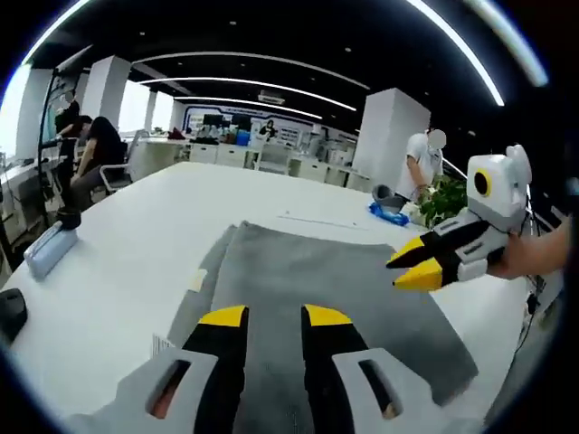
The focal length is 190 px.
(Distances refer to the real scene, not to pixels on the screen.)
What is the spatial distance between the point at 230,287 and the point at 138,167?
3.084 meters

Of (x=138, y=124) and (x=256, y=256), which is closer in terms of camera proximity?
(x=256, y=256)

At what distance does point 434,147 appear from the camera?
122.8 cm

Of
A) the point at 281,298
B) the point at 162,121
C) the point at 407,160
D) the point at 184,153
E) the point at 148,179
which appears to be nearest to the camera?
the point at 281,298

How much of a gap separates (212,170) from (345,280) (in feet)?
2.482

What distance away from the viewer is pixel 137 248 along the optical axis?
23.1cm

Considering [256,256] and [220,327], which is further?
[256,256]

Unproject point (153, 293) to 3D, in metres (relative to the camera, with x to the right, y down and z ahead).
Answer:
(-0.148, 0.084, 0.172)

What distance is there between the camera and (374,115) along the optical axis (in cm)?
310.1

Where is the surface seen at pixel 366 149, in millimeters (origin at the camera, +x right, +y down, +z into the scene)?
(1647, -1376, 3300)

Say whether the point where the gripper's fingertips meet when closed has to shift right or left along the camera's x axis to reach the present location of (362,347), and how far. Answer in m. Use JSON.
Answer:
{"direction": "right", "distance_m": 0.035}

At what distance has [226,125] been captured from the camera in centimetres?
508.8

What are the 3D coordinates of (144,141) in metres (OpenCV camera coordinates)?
(-2.106, -1.205, 2.193)

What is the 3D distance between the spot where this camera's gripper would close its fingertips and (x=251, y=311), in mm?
91

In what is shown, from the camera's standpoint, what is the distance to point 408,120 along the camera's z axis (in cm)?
261.6

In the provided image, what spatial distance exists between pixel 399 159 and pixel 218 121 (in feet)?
16.168

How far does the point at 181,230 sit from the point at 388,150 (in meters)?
3.412

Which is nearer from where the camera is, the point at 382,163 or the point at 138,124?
the point at 382,163

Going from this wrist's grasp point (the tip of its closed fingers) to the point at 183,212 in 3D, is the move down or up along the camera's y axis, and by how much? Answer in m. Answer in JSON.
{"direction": "up", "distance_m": 0.067}

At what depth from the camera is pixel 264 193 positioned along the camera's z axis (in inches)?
25.00

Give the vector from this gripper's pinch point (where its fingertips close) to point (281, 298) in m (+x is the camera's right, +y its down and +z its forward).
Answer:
(0.002, 0.046, 0.098)

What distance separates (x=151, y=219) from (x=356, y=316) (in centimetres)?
39.1

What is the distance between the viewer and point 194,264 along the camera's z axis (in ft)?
0.791

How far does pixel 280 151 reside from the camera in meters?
2.652

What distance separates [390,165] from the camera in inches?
112.77

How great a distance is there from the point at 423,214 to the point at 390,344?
0.724m

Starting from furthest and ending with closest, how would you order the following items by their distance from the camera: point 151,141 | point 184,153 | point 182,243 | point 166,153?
1. point 184,153
2. point 166,153
3. point 151,141
4. point 182,243
